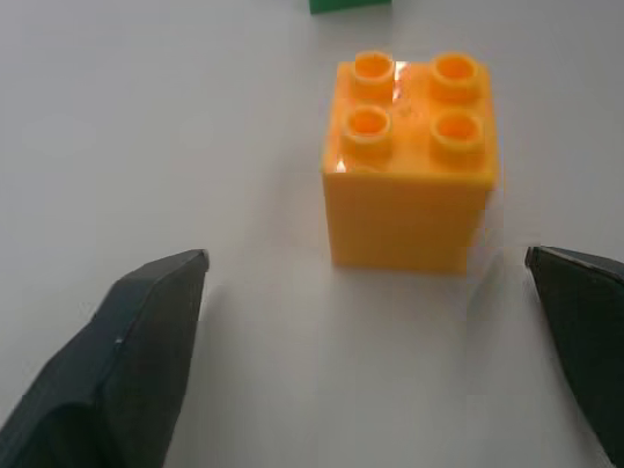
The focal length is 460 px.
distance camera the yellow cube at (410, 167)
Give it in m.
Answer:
0.083 meters.
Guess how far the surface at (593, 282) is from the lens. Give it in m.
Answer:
Estimated at 0.076 meters.
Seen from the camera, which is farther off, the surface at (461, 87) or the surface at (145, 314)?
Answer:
It's the surface at (461, 87).
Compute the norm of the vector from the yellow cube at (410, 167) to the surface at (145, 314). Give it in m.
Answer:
The distance is about 0.051 meters.
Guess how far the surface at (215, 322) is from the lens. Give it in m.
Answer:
0.106 meters or so.
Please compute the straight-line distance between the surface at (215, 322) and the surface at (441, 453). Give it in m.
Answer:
That's roughly 0.055 meters.
